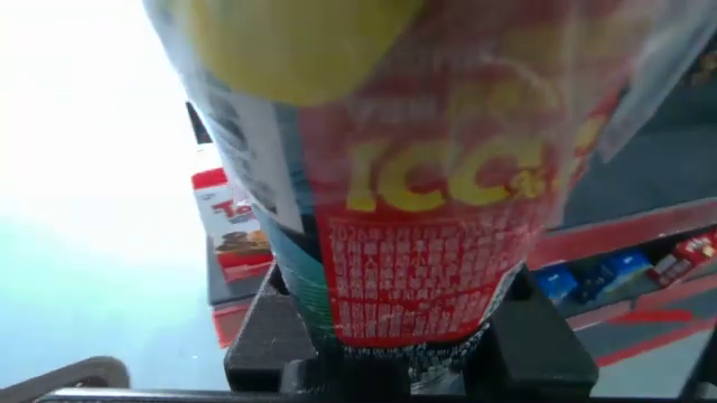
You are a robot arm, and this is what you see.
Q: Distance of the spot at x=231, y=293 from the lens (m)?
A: 0.344 metres
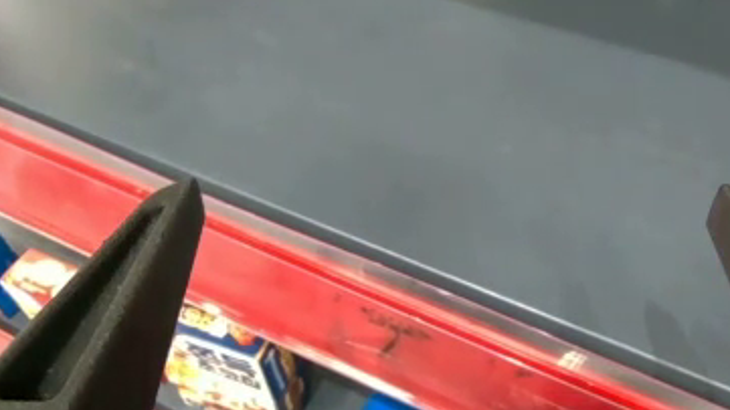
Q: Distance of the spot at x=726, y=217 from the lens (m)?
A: 0.113 metres
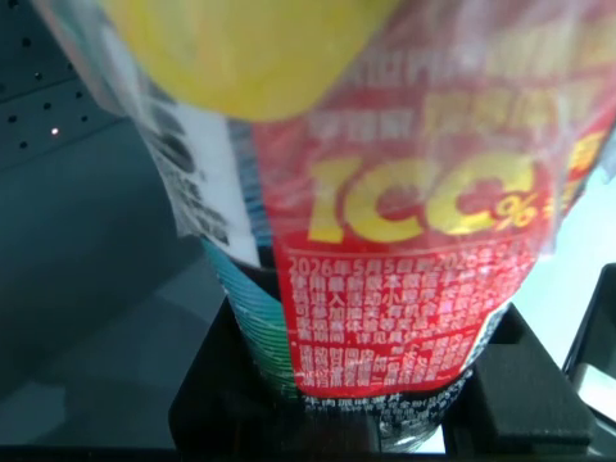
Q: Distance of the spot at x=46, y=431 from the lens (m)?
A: 0.204 metres
